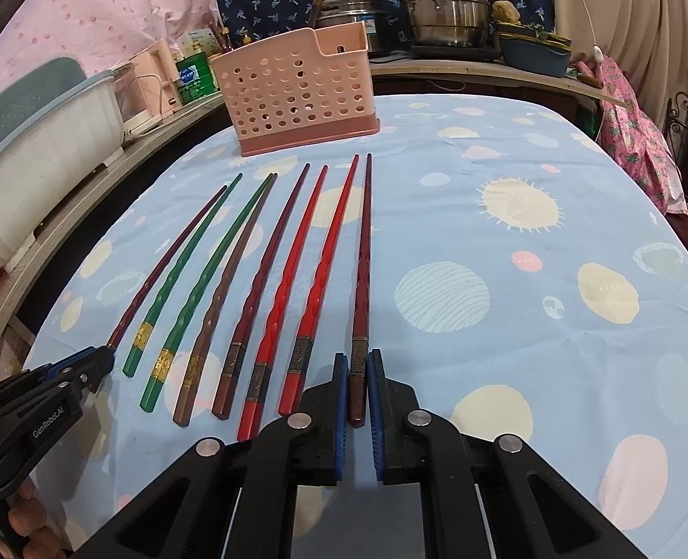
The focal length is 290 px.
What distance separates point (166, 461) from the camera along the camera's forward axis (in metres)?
0.107

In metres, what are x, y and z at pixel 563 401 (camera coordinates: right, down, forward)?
(0.093, 0.052, 0.092)

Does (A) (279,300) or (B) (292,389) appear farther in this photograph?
(A) (279,300)

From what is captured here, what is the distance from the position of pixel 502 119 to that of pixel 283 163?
28.9 cm

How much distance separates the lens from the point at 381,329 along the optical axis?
0.139 meters

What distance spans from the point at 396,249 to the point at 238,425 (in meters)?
0.129

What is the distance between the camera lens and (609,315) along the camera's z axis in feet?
0.361

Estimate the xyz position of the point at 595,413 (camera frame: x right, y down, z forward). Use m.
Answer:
(0.109, 0.057, 0.082)

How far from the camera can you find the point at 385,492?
0.290ft

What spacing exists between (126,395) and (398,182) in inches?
9.86

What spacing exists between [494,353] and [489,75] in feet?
2.363

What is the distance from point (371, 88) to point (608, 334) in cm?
32.7

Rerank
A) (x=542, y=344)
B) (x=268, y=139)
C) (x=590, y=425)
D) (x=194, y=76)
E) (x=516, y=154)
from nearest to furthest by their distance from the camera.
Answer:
(x=590, y=425), (x=542, y=344), (x=516, y=154), (x=268, y=139), (x=194, y=76)

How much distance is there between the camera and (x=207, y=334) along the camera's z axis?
15.6cm

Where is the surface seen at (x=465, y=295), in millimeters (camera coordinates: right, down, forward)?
(62, 8, 142)

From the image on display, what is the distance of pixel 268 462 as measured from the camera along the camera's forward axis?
0.195 ft

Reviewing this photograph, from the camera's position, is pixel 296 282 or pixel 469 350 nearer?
pixel 469 350

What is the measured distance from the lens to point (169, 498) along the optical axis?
46 millimetres

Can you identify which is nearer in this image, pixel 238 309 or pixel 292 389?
pixel 292 389

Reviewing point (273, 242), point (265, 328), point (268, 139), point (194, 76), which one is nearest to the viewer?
point (265, 328)

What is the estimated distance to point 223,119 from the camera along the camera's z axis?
0.633m

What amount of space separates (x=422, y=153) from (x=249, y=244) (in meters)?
0.178

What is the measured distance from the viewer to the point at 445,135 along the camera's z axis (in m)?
0.284
